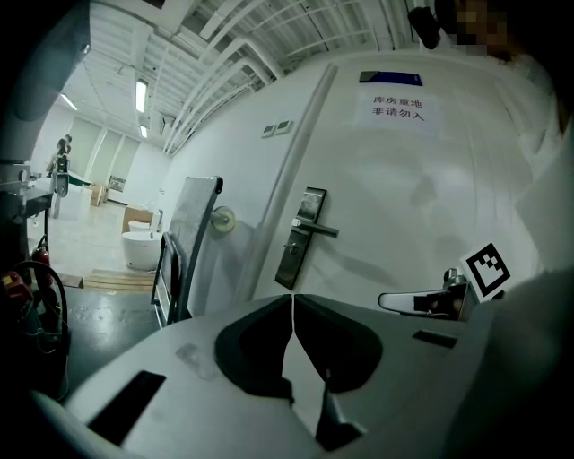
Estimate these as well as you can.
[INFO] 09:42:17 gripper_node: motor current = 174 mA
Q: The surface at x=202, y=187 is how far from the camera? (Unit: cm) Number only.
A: 56.5
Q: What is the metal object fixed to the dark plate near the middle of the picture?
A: It is a door handle.
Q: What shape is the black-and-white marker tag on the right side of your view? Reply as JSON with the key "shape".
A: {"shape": "square"}
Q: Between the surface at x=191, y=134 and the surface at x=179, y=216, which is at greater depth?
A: surface at x=191, y=134
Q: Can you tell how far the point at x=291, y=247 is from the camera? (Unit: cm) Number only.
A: 41.6
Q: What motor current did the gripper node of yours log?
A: 174 mA
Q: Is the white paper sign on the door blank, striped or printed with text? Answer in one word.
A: Text
